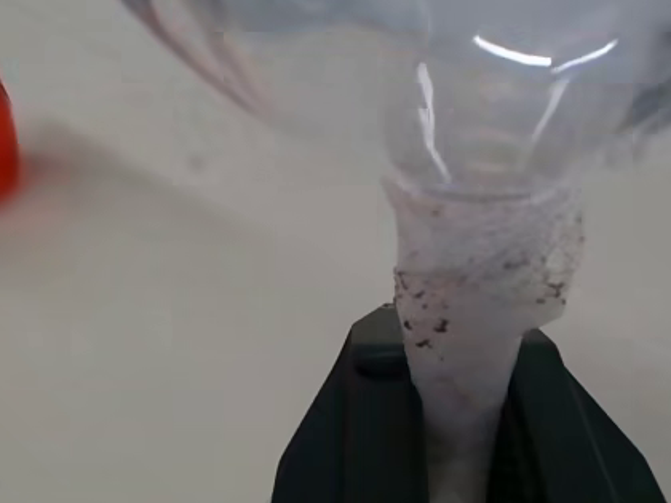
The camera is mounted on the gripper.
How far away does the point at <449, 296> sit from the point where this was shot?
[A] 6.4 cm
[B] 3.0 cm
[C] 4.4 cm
A

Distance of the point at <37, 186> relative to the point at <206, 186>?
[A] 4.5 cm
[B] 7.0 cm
B

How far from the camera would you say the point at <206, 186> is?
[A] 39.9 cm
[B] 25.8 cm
B

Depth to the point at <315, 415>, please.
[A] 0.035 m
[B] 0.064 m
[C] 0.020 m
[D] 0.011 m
B

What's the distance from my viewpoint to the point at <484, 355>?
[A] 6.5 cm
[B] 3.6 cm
A

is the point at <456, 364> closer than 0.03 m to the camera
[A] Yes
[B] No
B

